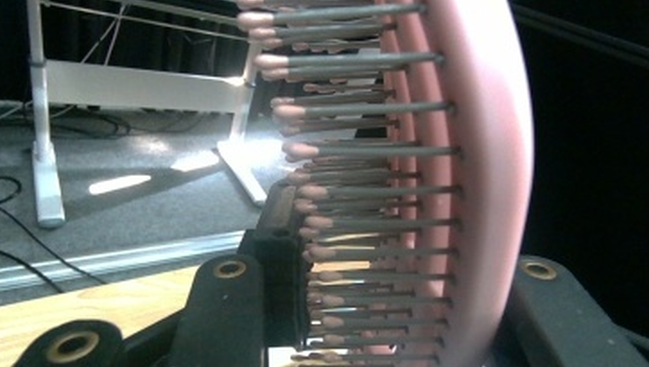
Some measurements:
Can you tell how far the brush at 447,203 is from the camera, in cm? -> About 6.5 centimetres.
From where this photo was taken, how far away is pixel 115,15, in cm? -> It's about 149.2 centimetres away.
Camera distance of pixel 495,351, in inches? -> It's 2.8 inches away.
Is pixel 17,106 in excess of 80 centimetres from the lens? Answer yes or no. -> Yes.
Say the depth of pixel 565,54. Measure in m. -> It's 1.055 metres away.
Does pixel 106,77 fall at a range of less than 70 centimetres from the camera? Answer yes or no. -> No.
